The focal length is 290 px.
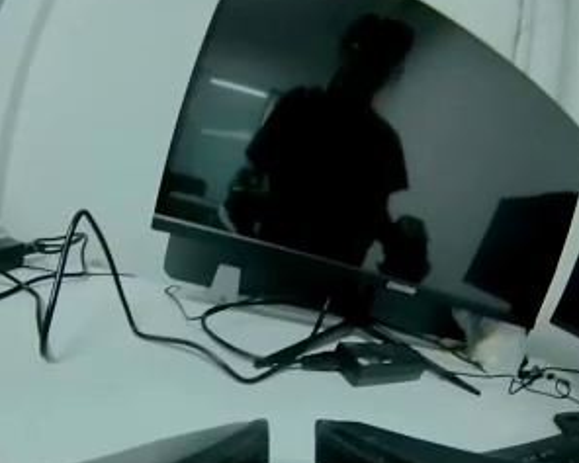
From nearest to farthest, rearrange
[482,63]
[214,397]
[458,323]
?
1. [214,397]
2. [482,63]
3. [458,323]

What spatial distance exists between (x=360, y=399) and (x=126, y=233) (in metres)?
0.45

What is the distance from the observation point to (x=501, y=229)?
37.6cm

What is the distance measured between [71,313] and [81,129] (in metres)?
0.35

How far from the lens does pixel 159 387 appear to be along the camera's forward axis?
204 millimetres

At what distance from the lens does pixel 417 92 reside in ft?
1.08

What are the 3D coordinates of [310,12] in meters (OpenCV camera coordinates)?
(0.023, -0.244, 0.298)

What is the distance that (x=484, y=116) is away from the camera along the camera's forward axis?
349mm

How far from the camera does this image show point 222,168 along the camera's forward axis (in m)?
0.30

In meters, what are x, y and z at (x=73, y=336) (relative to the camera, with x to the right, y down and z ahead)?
(-0.202, 0.092, 0.224)

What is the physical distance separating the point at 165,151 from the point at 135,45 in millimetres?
201

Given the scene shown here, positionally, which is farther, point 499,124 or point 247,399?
point 499,124

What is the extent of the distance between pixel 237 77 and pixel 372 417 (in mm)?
368

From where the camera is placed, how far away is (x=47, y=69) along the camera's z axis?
1.375 ft

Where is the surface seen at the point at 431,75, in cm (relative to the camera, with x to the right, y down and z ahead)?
(17.0, -19.5, 33.0)

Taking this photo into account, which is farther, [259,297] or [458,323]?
[458,323]

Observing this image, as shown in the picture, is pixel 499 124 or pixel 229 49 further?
pixel 499 124

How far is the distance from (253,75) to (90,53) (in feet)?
1.22

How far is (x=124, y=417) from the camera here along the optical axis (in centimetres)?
16.2

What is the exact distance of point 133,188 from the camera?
1.576 ft

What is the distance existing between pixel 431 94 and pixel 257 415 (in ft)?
1.29

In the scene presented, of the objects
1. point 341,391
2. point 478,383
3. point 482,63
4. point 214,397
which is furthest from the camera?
point 478,383

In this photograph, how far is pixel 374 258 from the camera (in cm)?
34.7
